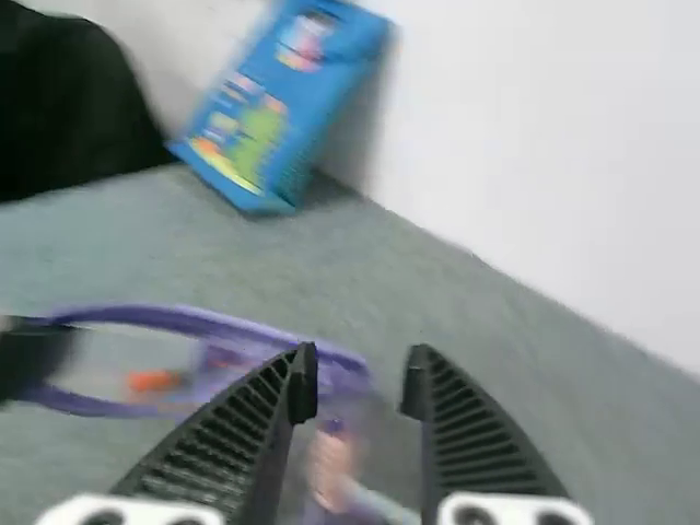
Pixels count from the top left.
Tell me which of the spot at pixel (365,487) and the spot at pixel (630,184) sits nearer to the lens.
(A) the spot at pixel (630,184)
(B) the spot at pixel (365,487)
B
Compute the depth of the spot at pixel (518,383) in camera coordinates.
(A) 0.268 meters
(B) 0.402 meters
B
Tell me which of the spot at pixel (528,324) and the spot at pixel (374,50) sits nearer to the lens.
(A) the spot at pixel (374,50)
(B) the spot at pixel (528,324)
B
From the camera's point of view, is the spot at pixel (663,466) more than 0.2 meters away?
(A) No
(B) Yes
B
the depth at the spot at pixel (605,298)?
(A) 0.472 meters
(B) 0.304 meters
A
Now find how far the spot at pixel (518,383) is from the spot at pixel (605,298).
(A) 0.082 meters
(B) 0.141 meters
B
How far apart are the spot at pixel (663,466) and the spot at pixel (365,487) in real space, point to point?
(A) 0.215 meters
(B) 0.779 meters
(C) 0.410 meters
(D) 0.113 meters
A
